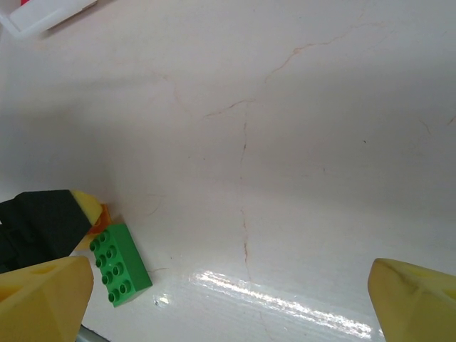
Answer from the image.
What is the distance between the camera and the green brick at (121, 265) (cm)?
23.5 centimetres
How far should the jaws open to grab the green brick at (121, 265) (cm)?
3.7 centimetres
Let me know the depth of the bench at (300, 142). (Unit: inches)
7.4 inches
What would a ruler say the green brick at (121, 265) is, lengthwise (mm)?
63 millimetres
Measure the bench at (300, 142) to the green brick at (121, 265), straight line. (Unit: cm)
17.7 centimetres
